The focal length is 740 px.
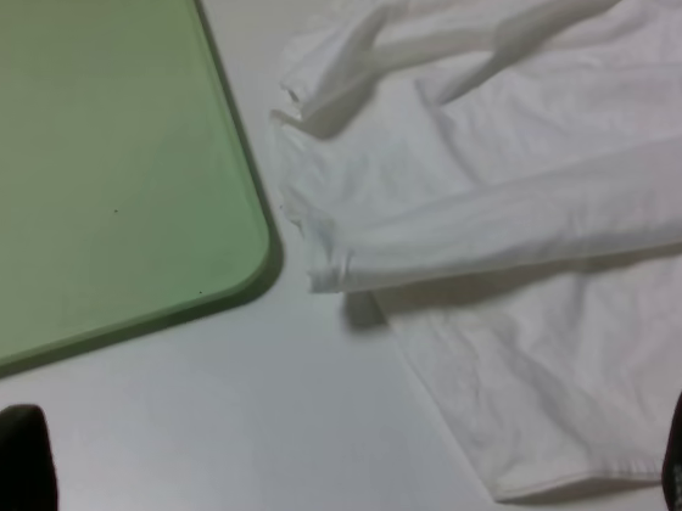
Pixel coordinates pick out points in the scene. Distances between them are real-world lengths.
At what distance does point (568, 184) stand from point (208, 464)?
0.24 m

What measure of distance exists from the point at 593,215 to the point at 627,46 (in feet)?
0.47

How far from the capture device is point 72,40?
53.0 cm

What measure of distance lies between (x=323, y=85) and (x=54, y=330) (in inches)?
9.04

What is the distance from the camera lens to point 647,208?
40.8 centimetres

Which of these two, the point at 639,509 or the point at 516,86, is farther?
the point at 516,86

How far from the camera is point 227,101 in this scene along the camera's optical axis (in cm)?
48.7

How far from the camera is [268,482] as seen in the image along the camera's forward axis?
35.3 cm

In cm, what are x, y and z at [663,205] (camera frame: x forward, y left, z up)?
(40.7, -17.3, 2.7)

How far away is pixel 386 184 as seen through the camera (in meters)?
0.45

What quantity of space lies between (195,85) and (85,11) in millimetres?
121

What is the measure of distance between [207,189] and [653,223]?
253 millimetres

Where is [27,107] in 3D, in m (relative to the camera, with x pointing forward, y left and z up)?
(0.497, 0.210, 0.099)

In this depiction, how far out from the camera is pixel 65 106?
495 mm

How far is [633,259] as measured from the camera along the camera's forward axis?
40.7 cm

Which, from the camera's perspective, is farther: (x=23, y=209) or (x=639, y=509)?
(x=23, y=209)

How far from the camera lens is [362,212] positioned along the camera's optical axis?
17.14 inches

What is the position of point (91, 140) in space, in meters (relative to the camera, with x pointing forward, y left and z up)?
(0.477, 0.161, 0.074)

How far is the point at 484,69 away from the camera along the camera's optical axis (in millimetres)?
489

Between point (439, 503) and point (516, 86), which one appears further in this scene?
point (516, 86)

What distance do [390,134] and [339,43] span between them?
0.09m
